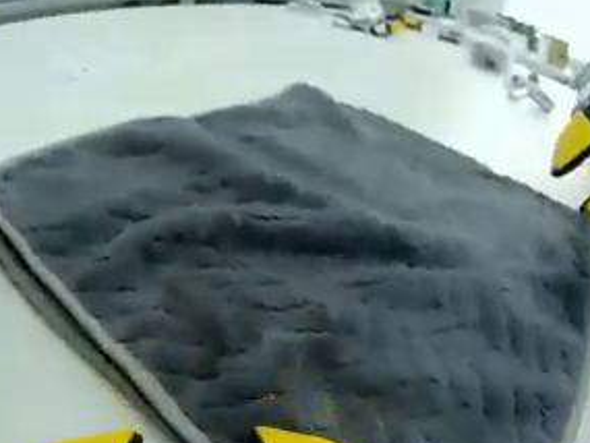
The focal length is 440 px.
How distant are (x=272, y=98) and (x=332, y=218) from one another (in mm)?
234

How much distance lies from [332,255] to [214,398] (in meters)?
0.10

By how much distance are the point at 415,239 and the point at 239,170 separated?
11.1 centimetres

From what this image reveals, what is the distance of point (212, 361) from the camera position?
15.0 cm

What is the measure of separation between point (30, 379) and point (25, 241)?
7.9 cm

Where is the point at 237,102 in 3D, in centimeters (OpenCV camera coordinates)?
(-5.6, -12.1, 43.4)

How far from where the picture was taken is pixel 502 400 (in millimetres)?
160

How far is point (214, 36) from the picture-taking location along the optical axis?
779 mm

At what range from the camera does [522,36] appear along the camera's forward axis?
10.615 ft

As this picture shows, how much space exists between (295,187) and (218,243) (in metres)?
0.07

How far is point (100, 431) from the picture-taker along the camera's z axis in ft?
0.42

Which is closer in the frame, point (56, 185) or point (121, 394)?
point (121, 394)

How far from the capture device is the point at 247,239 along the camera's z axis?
21.4 cm

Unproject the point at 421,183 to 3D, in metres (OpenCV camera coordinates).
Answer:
(0.100, -0.030, 0.335)

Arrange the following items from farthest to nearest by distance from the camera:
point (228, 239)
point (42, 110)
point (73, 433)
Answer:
1. point (42, 110)
2. point (228, 239)
3. point (73, 433)

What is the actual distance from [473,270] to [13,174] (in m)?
0.28

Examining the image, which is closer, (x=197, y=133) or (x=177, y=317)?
(x=177, y=317)

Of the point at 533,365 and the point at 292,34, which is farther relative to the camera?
the point at 292,34

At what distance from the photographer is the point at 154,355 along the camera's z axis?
149 millimetres

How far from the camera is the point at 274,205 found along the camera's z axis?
0.24m

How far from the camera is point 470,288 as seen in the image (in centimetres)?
21.5

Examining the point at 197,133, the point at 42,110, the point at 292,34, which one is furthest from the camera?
the point at 292,34

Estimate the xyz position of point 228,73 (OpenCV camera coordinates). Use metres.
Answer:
(-0.078, -0.189, 0.536)
